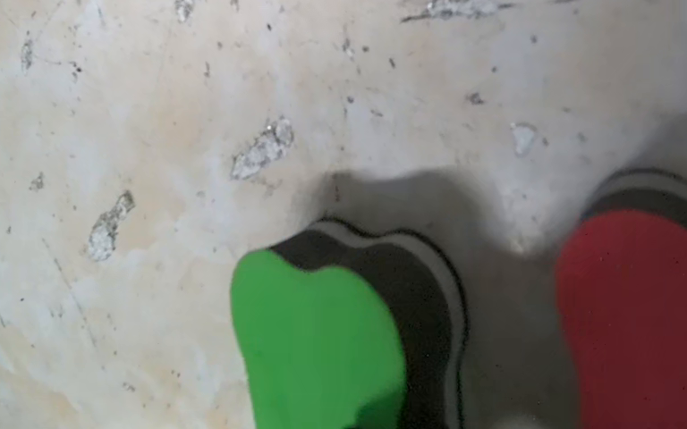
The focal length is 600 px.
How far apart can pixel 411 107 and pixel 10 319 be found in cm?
16.6

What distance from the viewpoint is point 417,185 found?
0.107m

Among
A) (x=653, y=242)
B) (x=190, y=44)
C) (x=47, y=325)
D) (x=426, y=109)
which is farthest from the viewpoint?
(x=47, y=325)

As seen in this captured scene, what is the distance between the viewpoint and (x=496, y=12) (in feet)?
0.296

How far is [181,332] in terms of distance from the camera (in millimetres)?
157

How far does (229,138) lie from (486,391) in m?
0.069

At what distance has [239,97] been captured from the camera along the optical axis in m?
0.125

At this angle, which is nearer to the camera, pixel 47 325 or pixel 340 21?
pixel 340 21

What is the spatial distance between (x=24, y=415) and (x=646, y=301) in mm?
210

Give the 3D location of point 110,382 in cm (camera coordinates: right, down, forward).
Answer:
(-6.5, 4.3, 18.3)

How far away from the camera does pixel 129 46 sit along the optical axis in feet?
0.460

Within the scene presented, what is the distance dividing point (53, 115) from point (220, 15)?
2.73 inches

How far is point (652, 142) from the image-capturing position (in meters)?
0.084

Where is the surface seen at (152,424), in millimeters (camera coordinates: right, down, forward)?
(-51, 51, 176)

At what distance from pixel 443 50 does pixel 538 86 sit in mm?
17

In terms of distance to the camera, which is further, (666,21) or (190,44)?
(190,44)

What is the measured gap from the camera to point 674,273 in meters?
0.069

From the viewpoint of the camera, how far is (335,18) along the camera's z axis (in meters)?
0.107

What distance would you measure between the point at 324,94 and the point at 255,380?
0.051m

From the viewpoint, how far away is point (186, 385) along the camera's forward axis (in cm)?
16.2

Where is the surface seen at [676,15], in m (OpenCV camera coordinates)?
(0.046, -0.025, 0.077)

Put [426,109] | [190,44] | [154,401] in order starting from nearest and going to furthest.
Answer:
[426,109], [190,44], [154,401]

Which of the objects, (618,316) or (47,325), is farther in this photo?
(47,325)
